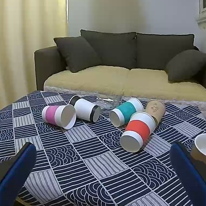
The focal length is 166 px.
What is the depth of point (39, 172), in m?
0.310
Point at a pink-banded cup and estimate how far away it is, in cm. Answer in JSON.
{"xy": [59, 115], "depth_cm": 45.6}
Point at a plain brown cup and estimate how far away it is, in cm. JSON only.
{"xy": [155, 109], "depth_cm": 48.0}
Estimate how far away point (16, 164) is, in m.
0.083
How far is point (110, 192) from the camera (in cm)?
26.4
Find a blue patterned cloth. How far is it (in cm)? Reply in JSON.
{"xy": [103, 170], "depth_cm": 32.5}
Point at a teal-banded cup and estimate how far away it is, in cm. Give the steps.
Location: (125, 111)
Edge pixels: (111, 122), (141, 103)
Apparent span = √((141 - 111)² + (122 - 103)²) = 36 px
Physical span ≈ 10.8 cm
Distance from the camera = focal length × physical span / apparent span = 166 × 10.8 / 36 = 49.8 cm
